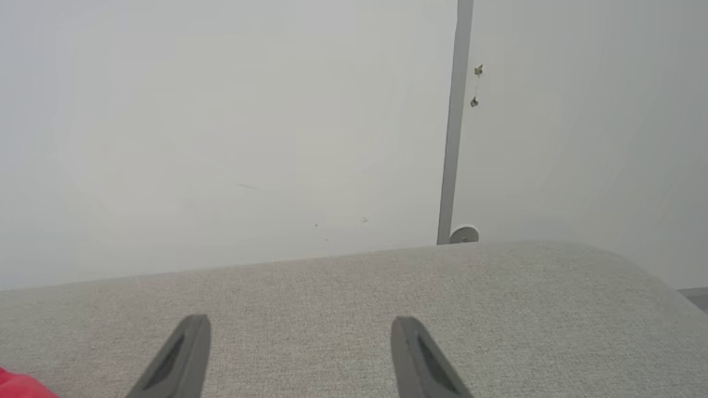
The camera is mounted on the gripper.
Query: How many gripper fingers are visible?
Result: Two gripper fingers are visible.
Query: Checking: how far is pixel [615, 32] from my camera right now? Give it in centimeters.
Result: 64.8
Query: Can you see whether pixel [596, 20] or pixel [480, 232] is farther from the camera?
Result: pixel [480, 232]
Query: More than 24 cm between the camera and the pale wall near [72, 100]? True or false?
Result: true
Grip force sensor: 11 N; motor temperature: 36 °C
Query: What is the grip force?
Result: The grip force is 11 N.
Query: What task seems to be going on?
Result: No clear task can be seen, as the open gripper is just facing a grey fabric-like surface and a pale wall.
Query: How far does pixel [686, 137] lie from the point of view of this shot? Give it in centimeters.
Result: 73.1
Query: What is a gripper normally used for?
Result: Grasping and holding objects
